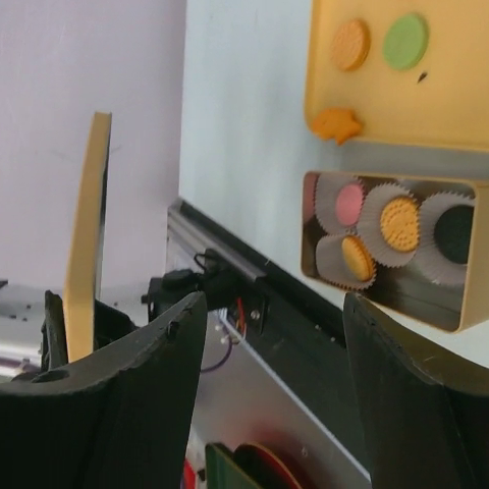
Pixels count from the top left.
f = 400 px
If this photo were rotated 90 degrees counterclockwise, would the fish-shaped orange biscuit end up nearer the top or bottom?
top

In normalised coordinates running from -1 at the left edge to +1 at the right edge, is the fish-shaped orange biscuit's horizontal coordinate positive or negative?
positive

